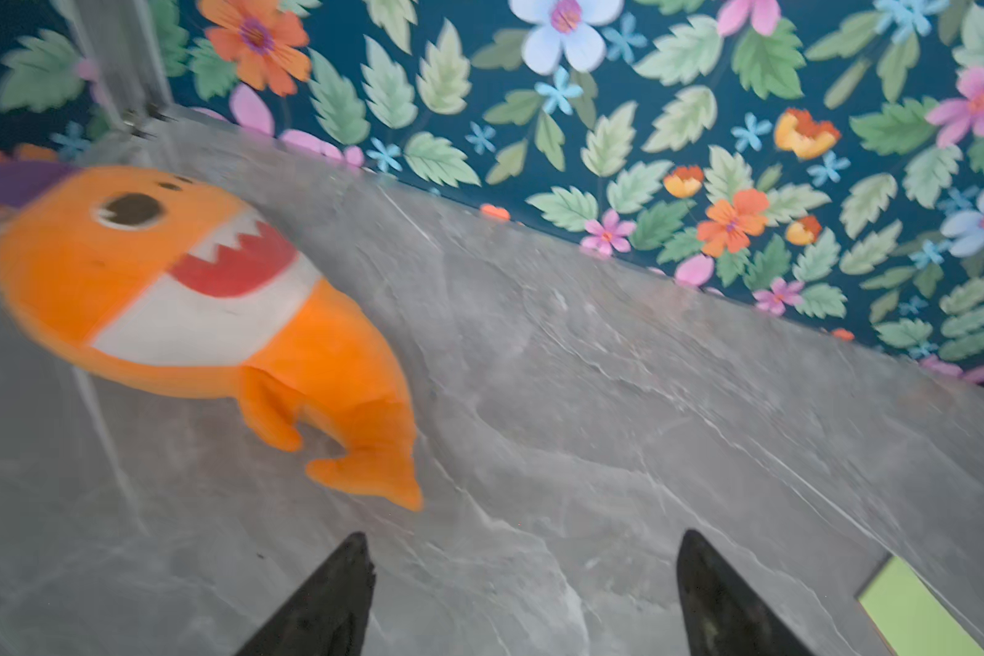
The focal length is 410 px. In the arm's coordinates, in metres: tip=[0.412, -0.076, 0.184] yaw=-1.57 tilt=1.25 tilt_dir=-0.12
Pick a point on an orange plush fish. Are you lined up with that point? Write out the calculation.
Orange plush fish: pixel (147, 275)
Spot straight below the gripper: (416, 653)
Error right in the image ~ -0.153 m
Error up in the image ~ 0.110 m
Image right, in the arm's axes = (cos(yaw), sin(yaw)) = (cos(-1.57), sin(-1.57)) = (0.001, -1.000)
Image up, in the arm's axes = (-sin(yaw), cos(yaw)) = (1.000, 0.001)
Move = error right * image right + error up * image up = -0.153 * (0.001, -1.000) + 0.110 * (1.000, 0.001) = (0.110, 0.153) m
New position = tip + move = (0.412, -0.076) + (0.110, 0.153) = (0.522, 0.077) m
Length of the move = sqrt(0.110**2 + 0.153**2) = 0.188 m
Lined up (within 0.02 m)? 0.188 >= 0.02, so no
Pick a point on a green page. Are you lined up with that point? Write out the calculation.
Green page: pixel (931, 644)
Spot straight below the gripper: (416, 653)
Error right in the image ~ 0.394 m
Error up in the image ~ 0.019 m
Image right, in the arm's axes = (cos(yaw), sin(yaw)) = (cos(-1.57), sin(-1.57)) = (0.001, -1.000)
Image up, in the arm's axes = (-sin(yaw), cos(yaw)) = (1.000, 0.001)
Move = error right * image right + error up * image up = 0.394 * (0.001, -1.000) + 0.019 * (1.000, 0.001) = (0.019, -0.394) m
New position = tip + move = (0.412, -0.076) + (0.019, -0.394) = (0.431, -0.470) m
Length of the move = sqrt(0.019**2 + (-0.394)**2) = 0.394 m
Lined up (within 0.02 m)? 0.394 >= 0.02, so no
